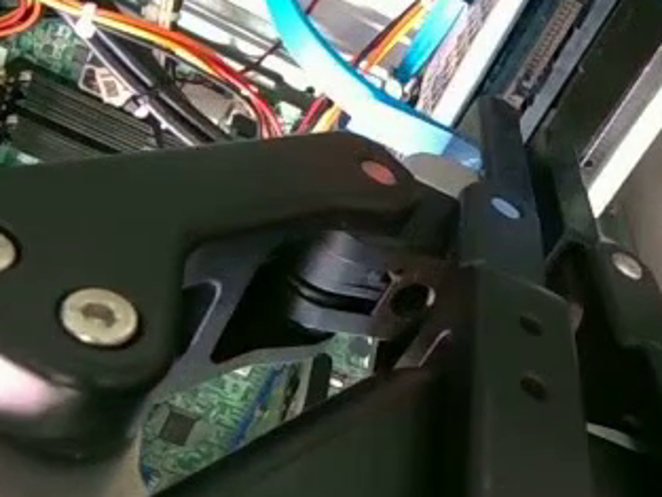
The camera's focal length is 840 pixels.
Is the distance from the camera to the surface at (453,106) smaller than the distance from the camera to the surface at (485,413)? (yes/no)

no

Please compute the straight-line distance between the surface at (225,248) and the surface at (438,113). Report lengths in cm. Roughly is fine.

11

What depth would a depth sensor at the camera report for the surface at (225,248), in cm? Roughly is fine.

9

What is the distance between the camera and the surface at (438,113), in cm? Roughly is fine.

19

